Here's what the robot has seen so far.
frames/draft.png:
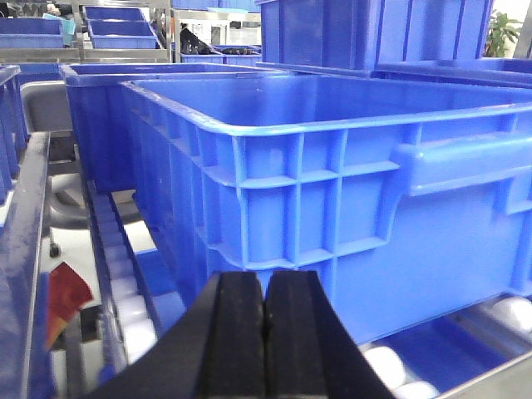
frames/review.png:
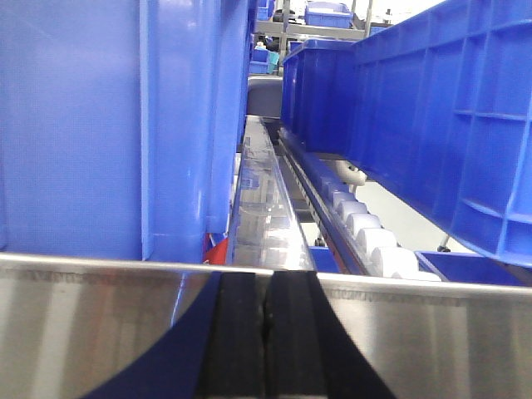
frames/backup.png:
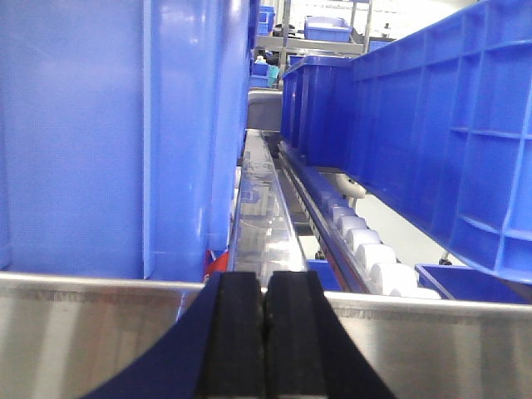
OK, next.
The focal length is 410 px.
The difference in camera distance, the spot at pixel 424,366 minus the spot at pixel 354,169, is -36 cm.
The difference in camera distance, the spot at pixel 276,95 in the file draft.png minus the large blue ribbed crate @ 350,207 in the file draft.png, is 39 cm.
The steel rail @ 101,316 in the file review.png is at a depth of 18 cm.
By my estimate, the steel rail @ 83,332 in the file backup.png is 19 cm from the camera.
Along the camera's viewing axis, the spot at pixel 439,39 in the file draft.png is 83 cm out.
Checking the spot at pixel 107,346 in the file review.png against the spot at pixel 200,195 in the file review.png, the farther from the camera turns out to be the spot at pixel 200,195 in the file review.png.
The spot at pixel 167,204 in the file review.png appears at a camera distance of 21 cm.
